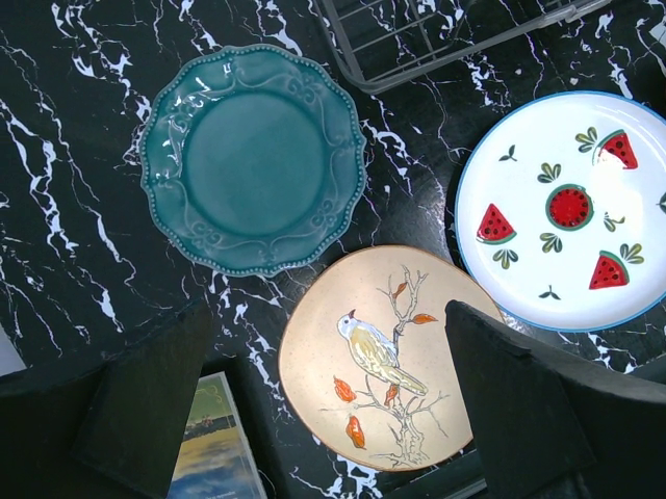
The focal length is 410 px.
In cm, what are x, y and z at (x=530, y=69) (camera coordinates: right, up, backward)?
(17.5, 16.5, -35.9)

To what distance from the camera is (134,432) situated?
0.301ft

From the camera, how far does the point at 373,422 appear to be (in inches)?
14.89

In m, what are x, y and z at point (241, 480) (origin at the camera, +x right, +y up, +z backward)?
(-0.085, -0.208, -0.367)

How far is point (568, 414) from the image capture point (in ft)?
0.237

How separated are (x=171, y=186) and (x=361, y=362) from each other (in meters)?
0.240

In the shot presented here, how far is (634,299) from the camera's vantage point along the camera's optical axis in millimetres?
351

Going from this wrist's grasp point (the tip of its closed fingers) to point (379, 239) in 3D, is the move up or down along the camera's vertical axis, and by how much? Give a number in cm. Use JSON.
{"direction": "up", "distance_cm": 3.2}

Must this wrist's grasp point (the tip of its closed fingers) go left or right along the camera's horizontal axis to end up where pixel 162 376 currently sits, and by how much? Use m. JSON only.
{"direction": "left", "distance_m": 0.043}

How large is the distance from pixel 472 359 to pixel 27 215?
45.5cm

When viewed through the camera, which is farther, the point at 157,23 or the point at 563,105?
the point at 157,23

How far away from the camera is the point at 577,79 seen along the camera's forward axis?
0.356 metres

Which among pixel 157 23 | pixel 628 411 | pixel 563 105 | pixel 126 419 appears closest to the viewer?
pixel 628 411

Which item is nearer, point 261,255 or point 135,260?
point 261,255

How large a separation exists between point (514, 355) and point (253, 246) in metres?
0.304

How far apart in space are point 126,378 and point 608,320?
38.9cm

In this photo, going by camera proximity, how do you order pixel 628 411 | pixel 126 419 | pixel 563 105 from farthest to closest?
pixel 563 105 → pixel 126 419 → pixel 628 411

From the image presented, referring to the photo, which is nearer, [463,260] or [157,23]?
[463,260]

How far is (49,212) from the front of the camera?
40.1 centimetres

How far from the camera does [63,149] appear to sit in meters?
0.396

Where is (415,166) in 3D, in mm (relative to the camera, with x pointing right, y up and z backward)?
(74, 79, -372)

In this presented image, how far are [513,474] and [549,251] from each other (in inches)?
12.22

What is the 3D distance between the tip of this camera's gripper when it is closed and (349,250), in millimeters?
234

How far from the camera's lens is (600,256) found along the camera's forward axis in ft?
1.170

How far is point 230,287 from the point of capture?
0.392 meters

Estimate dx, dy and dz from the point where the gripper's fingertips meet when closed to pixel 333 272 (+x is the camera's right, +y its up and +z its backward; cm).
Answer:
(0.1, 0.2, -20.8)

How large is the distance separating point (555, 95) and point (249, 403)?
39.7 cm
